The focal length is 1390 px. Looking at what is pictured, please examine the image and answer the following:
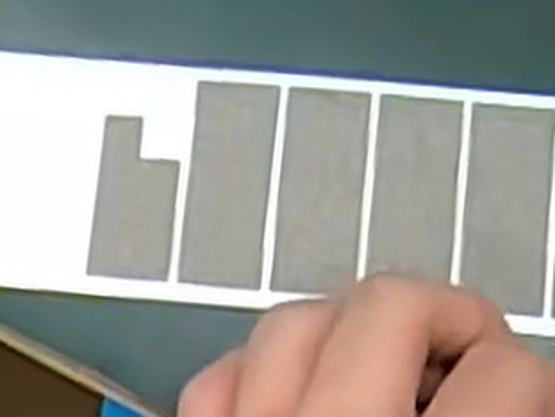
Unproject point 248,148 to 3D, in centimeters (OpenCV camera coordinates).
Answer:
(-0.7, -1.4, 33.2)

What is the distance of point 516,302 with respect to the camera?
32.4 cm

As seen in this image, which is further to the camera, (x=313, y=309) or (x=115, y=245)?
(x=115, y=245)

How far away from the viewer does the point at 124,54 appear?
33.9 cm

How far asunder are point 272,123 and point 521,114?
0.059m

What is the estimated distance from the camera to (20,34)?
34.4cm

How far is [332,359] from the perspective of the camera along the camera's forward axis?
0.279 metres

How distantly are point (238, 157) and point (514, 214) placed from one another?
6.6 cm

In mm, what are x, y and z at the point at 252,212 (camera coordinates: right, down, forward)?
(-6, 1, 328)

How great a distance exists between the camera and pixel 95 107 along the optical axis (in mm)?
337

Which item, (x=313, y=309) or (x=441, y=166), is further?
(x=441, y=166)

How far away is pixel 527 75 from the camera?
1.097 feet

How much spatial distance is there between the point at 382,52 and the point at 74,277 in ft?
0.300

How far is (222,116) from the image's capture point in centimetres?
33.5

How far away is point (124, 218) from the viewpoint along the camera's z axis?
1.084 feet

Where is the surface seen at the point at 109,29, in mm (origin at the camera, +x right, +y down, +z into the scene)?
(-41, -44, 342)

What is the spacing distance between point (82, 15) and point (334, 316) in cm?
10.9

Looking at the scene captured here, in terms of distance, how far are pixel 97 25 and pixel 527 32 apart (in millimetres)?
104

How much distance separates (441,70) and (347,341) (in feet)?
0.282

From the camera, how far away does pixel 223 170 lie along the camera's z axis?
0.331 metres
